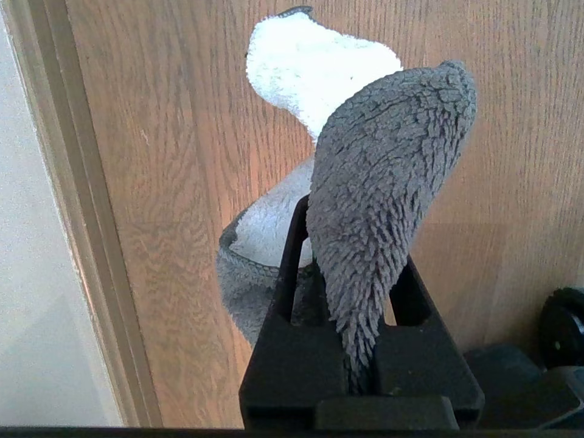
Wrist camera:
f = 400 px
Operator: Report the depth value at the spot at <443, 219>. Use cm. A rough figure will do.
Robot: 48 cm.
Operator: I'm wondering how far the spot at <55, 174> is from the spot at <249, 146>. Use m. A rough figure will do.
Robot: 0.20 m.
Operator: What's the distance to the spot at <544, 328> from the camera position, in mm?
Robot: 493 mm.
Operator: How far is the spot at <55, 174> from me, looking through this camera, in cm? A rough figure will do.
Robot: 40 cm.
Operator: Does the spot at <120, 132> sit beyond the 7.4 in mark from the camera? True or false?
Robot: True.
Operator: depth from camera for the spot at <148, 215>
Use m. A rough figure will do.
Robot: 0.50 m.
